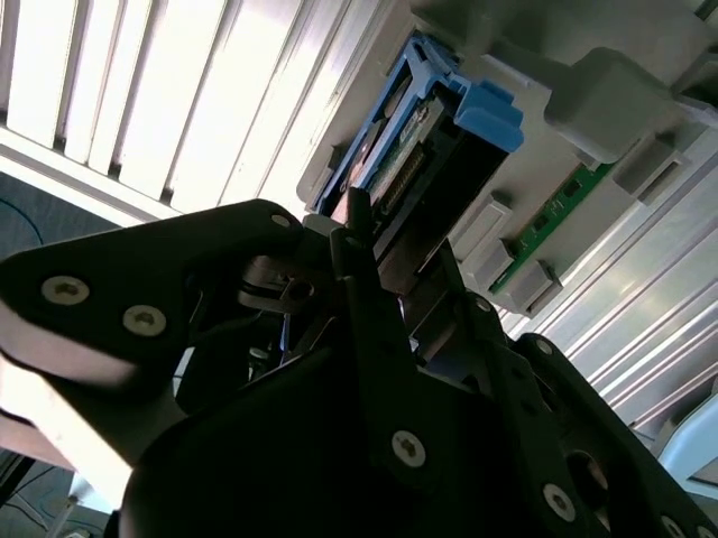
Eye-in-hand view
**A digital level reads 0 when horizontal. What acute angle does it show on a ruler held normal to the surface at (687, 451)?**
89°.

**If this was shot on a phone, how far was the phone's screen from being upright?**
58°.

